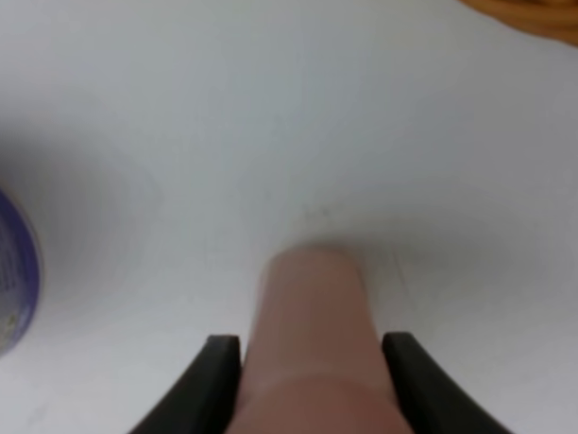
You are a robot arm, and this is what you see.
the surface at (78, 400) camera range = 18.4 centimetres.
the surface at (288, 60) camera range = 16.5 centimetres.
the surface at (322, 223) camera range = 17.0 centimetres.
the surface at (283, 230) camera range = 17.2 centimetres.
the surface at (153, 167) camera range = 17.1 centimetres.
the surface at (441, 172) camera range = 16.5 centimetres.
